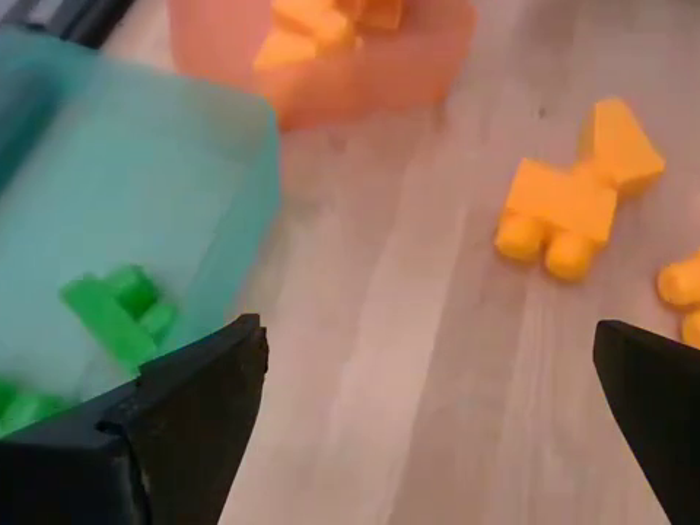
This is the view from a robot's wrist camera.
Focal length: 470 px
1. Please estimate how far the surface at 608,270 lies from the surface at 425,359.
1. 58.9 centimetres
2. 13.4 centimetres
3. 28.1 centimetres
2
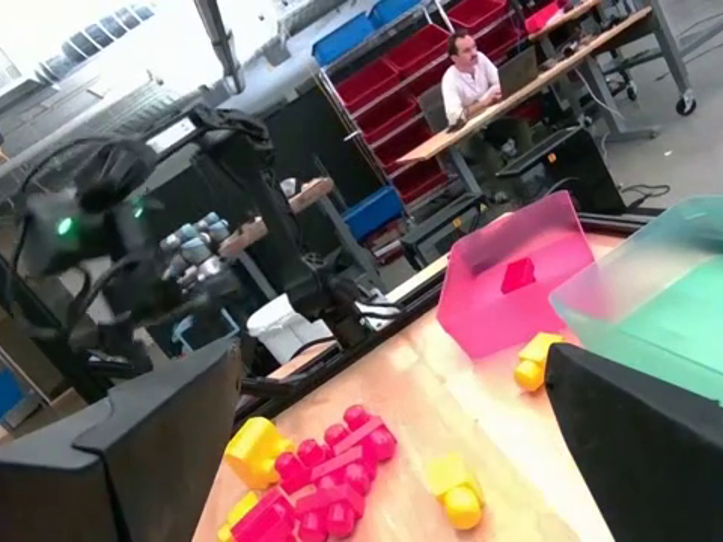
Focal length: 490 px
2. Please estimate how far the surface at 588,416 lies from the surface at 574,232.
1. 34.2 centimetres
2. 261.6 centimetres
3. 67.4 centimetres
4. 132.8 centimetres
3
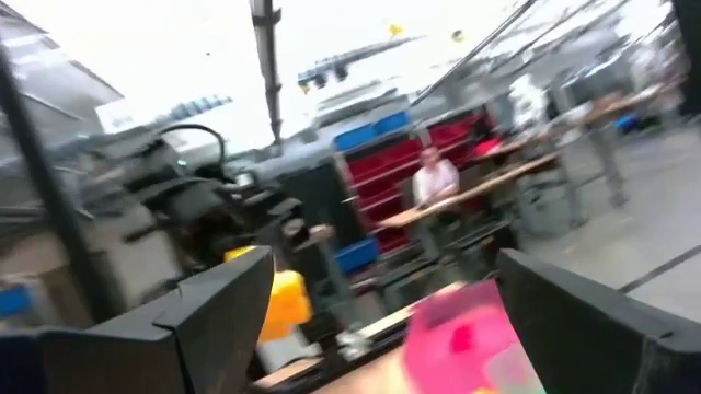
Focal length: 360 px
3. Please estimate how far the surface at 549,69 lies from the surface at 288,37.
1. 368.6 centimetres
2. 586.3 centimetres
1
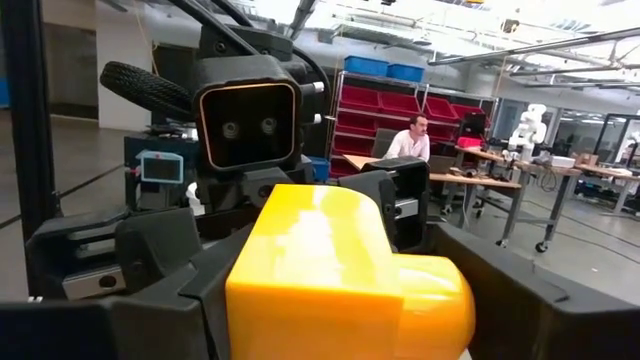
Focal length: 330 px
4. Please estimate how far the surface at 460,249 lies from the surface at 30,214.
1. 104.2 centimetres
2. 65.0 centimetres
2
